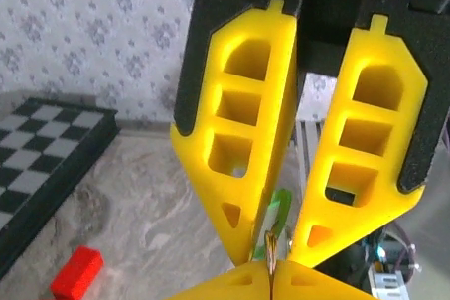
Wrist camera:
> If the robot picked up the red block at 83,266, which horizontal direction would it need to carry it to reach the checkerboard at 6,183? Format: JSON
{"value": "left"}
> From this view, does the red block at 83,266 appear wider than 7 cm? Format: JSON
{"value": false}
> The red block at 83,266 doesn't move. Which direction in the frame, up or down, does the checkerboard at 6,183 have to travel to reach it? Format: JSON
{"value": "down"}
